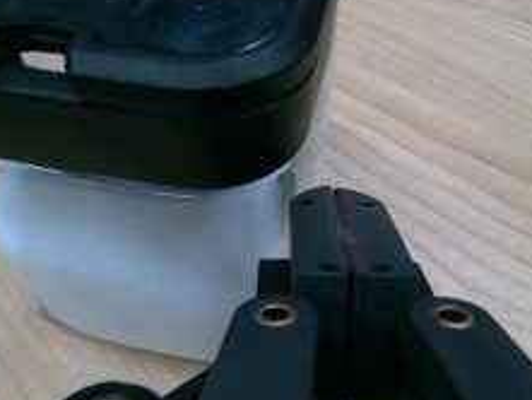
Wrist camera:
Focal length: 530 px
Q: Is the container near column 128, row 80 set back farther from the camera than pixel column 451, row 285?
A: No
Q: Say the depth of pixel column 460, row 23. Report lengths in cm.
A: 24.4 cm
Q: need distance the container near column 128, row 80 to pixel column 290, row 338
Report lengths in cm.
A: 3.9 cm
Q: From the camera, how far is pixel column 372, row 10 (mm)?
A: 251 mm
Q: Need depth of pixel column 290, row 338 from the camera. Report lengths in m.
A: 0.067 m
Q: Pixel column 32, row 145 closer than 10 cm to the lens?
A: Yes
